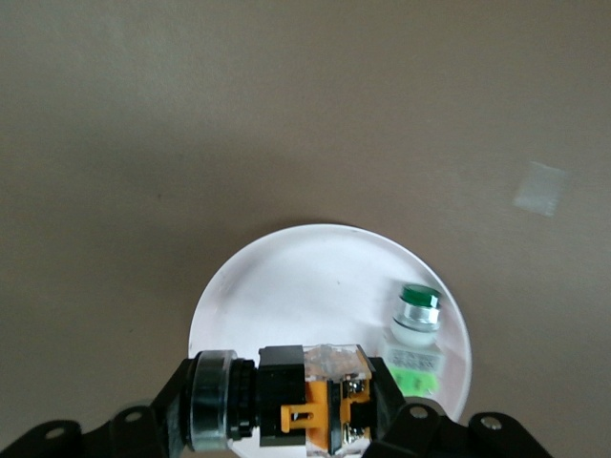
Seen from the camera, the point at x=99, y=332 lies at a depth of 10.9 inches.
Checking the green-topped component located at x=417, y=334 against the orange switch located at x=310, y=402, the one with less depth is the orange switch.
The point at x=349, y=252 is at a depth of 9.6 inches.
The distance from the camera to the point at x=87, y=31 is 9.7 inches.
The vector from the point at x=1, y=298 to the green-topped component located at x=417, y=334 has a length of 12.1 inches.
